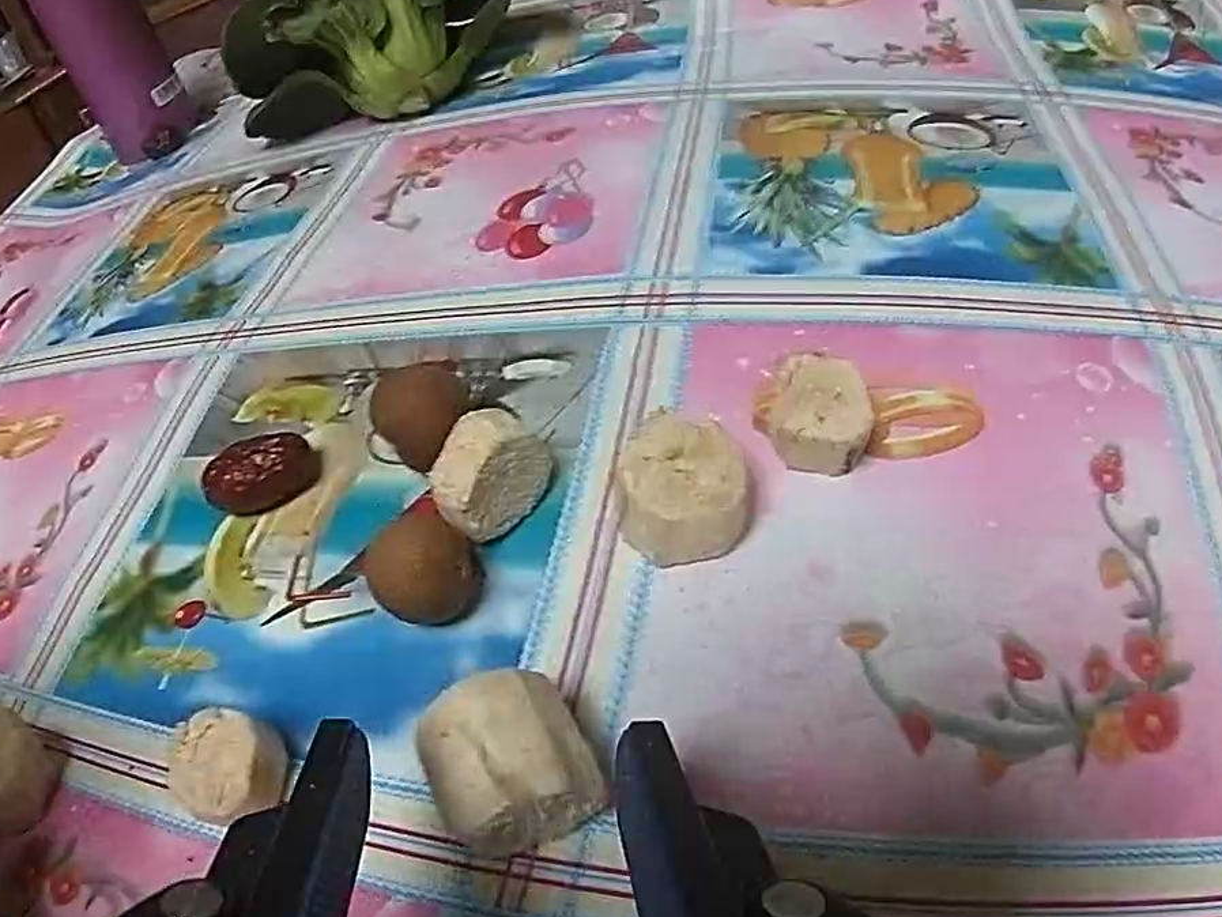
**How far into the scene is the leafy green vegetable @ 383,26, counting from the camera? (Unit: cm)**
About 33 cm.

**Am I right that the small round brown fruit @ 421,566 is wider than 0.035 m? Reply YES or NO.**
NO.

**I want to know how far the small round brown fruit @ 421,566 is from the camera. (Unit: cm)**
About 16 cm.

